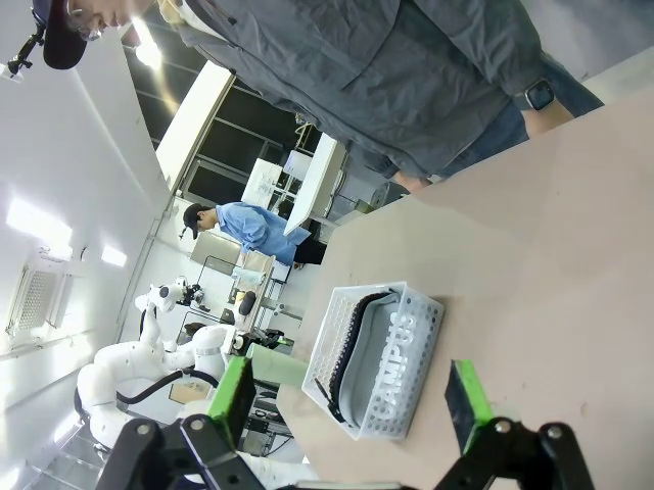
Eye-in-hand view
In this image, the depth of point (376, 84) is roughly forty-eight centimetres.
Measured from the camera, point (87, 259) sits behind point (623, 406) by three hundred fifty-four centimetres.
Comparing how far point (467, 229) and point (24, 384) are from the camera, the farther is point (24, 384).
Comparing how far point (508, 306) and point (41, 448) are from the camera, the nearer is point (508, 306).
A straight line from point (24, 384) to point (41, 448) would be one hundred thirty-one centimetres long.
